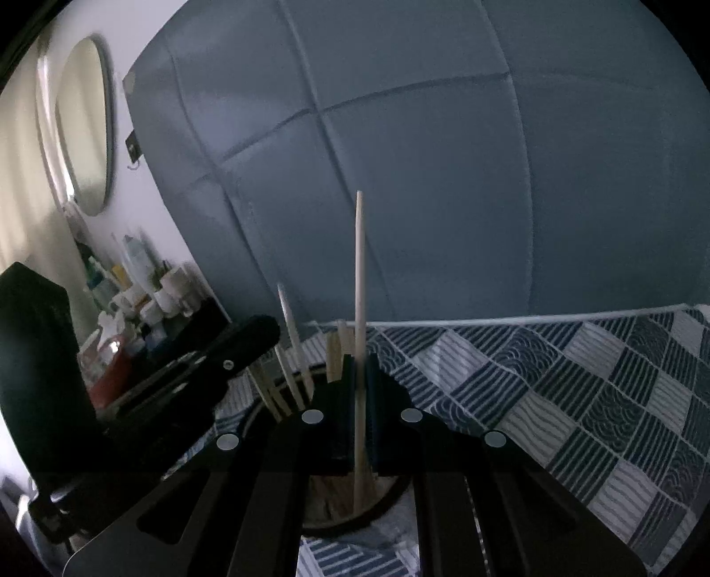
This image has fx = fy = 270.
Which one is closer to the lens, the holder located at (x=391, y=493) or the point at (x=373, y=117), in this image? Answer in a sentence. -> Comparing how far the holder located at (x=391, y=493) and the point at (x=373, y=117) are from the camera, the nearer is the holder located at (x=391, y=493).
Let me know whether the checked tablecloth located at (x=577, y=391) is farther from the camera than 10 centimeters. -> yes
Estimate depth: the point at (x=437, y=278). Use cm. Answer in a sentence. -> Seen from the camera, the point at (x=437, y=278) lies at a depth of 34.2 centimeters.
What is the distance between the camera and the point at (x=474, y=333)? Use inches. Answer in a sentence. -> The distance between the lens and the point at (x=474, y=333) is 13.9 inches.
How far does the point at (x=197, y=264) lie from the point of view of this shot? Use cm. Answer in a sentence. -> The point at (x=197, y=264) is at a depth of 50.3 centimeters.
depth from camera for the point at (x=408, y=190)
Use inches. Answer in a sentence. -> Seen from the camera, the point at (x=408, y=190) lies at a depth of 11.0 inches.
